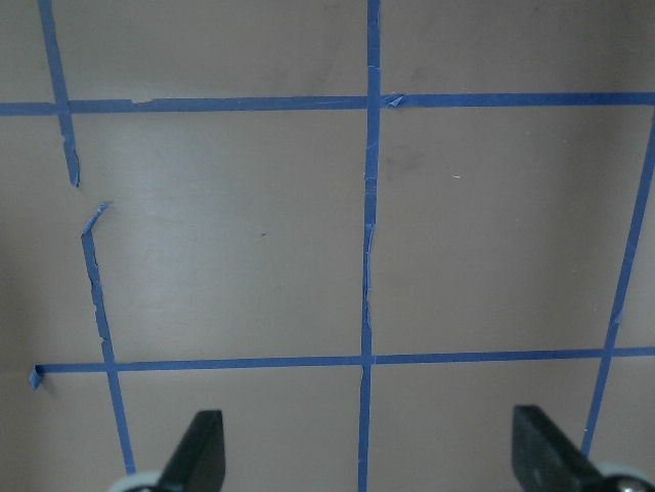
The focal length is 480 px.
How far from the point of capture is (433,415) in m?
0.482

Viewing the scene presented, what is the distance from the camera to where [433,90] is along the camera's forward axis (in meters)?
0.374

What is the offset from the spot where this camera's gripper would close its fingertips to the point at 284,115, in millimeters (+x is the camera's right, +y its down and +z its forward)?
(-48, -162, 216)

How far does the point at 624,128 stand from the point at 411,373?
0.284 meters

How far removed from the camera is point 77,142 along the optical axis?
0.377 meters

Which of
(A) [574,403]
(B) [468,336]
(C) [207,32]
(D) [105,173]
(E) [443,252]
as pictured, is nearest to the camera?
(C) [207,32]

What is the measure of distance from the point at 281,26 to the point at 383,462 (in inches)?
16.86

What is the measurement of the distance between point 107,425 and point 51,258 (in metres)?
0.179

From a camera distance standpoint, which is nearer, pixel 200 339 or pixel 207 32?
pixel 207 32

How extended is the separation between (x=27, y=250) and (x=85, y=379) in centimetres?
13.4

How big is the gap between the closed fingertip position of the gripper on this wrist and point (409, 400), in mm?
335

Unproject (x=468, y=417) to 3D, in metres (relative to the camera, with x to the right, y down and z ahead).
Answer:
(0.142, 0.174, 0.485)

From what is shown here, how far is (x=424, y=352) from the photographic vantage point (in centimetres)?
45.6

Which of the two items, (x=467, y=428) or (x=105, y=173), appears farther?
(x=467, y=428)

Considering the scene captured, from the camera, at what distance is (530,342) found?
1.500 ft

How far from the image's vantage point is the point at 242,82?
1.202ft

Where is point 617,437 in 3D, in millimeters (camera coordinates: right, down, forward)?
(307, 201, 502)

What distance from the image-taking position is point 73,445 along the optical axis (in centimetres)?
47.7

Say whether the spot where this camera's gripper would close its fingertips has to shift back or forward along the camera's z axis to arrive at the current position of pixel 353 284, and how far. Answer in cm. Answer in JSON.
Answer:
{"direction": "forward", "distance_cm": 26.9}

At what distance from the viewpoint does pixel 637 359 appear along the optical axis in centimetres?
46.9

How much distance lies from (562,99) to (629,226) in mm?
133

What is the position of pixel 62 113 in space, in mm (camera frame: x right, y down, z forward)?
(-207, -105, 369)

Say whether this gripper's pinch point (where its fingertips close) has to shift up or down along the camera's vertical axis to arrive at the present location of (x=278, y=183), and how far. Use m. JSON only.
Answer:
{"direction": "up", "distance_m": 0.111}

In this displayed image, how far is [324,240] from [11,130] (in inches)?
10.38

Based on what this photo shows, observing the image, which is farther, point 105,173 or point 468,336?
point 468,336

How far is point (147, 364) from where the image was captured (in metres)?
0.449

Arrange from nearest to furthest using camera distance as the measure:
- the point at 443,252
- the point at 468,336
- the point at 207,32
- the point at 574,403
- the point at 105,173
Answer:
1. the point at 207,32
2. the point at 105,173
3. the point at 443,252
4. the point at 468,336
5. the point at 574,403
